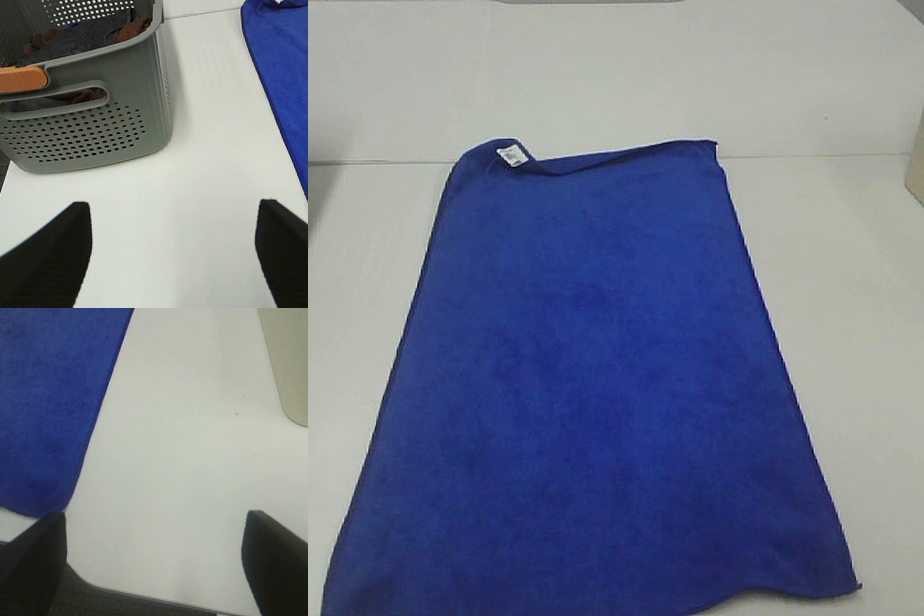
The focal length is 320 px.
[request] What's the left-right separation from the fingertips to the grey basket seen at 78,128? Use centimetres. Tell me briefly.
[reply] Looks like 10.9 cm to the left.
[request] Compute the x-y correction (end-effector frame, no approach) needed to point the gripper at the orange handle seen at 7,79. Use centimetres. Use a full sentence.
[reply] The offset is 15.4 cm to the left and 1.8 cm up.
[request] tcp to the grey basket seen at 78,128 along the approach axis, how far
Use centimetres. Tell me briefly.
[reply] Approximately 26.1 cm.
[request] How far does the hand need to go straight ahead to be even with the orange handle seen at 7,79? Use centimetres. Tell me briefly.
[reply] Close to 20.5 cm.
